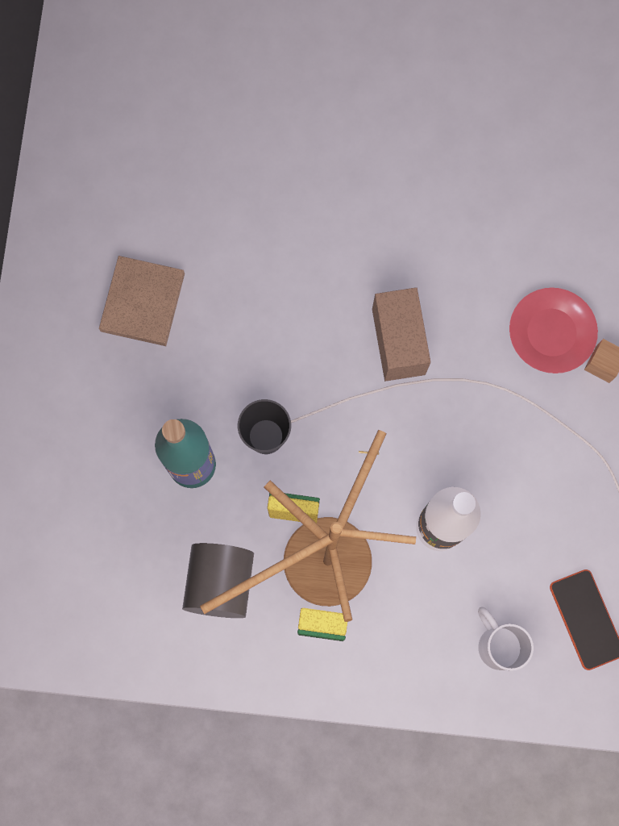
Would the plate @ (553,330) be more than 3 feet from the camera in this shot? yep
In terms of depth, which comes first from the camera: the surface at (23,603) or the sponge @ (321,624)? the sponge @ (321,624)
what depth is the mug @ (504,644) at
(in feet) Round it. 6 feet
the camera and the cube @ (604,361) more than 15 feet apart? nope
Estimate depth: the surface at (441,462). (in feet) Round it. 7 feet
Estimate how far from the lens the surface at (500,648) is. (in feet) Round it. 6 feet
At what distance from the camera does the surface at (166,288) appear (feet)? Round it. 7 feet
